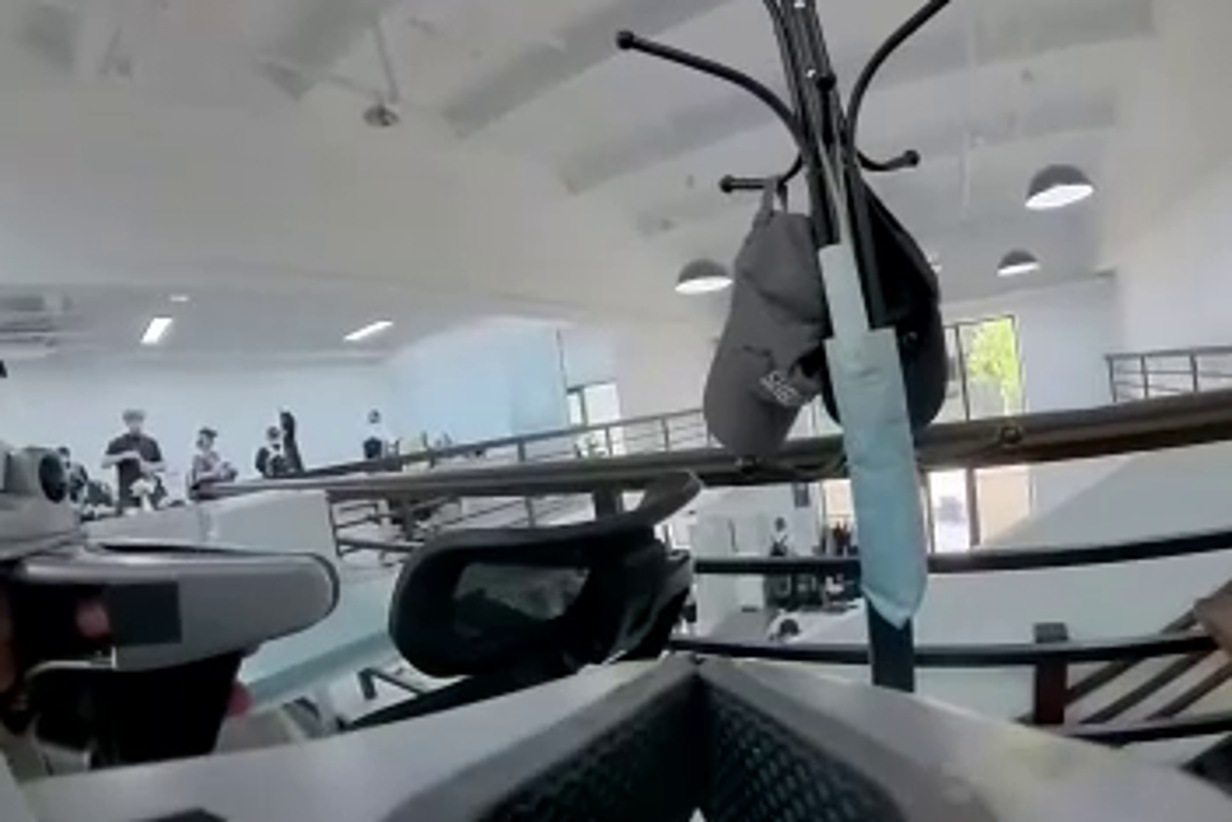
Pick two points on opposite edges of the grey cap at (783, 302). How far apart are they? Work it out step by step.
Real size: about 26.4 cm
Opposite edges: (747, 451), (804, 217)
Apparent size = sqrt((804 - 747)^2 + (451 - 217)^2) = 241 px
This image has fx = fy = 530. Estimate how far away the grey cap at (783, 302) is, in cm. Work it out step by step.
Distance = focal length * real size / apparent size = 530 * 26.4 / 241 = 58.1 cm
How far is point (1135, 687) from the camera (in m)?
1.871
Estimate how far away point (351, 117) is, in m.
3.106
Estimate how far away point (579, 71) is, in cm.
351.0
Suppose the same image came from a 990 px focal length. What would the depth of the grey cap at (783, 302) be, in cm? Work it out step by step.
Distance = focal length * real size / apparent size = 990 * 26.4 / 241 = 108.4 cm
